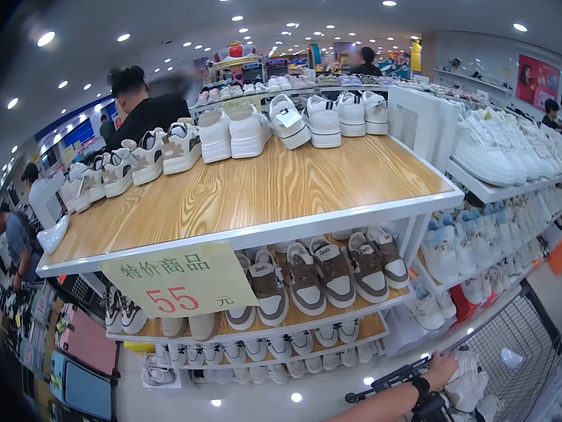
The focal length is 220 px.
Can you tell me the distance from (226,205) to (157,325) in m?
0.56

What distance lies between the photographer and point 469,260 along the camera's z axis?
53.0 centimetres

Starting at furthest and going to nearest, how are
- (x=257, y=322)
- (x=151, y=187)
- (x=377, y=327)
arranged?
(x=377, y=327)
(x=257, y=322)
(x=151, y=187)

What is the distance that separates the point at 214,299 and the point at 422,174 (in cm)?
50.6

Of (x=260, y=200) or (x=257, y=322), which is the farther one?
(x=257, y=322)

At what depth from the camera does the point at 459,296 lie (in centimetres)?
78.2

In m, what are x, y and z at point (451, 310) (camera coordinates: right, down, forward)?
(0.730, 0.438, 0.675)

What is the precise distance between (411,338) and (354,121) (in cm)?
92.2

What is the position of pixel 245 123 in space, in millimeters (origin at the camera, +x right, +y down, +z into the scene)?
(-85, -196, 468)

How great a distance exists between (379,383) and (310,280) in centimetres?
34.4

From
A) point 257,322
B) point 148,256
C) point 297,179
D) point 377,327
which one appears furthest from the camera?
point 377,327

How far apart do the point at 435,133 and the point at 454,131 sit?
2.36 inches

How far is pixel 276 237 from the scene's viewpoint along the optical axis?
0.32 metres

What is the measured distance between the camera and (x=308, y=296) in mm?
568

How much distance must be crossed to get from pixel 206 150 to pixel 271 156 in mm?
159

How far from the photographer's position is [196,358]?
0.78 meters

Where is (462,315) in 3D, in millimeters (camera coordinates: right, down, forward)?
(929, 549, 759)

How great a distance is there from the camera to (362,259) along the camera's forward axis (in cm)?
60.0

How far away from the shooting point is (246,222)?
1.089 ft

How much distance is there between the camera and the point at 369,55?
1.87 m

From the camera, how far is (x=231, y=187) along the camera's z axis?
421mm

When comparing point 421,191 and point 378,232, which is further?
point 378,232
